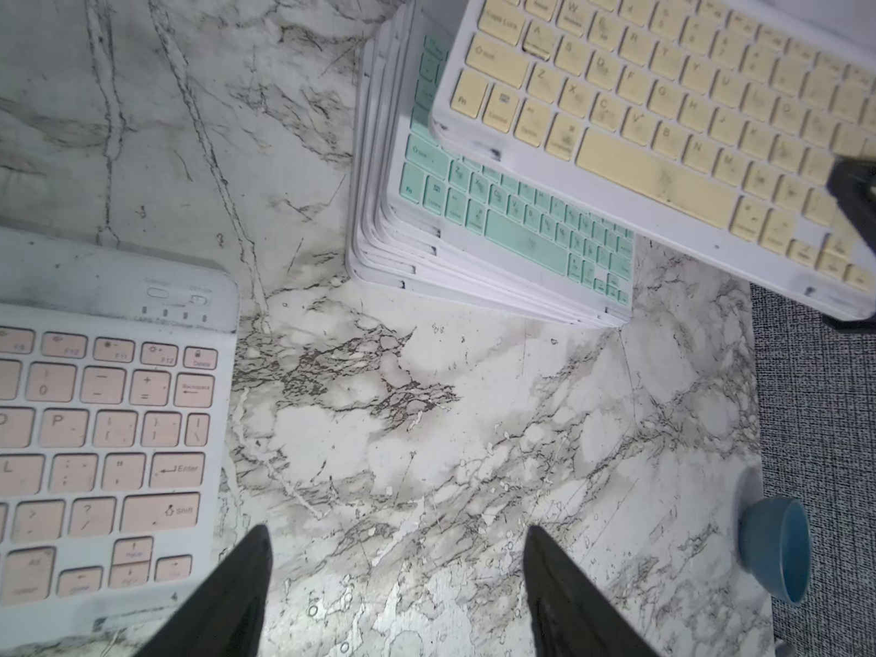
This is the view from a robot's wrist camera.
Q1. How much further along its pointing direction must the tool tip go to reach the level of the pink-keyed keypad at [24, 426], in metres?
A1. 0.048 metres.

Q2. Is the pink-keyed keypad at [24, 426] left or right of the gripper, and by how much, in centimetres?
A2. Left by 14.0 centimetres.

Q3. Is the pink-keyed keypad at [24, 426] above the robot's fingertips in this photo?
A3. Yes.

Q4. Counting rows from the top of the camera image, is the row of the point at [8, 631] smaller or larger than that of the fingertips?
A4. Larger.

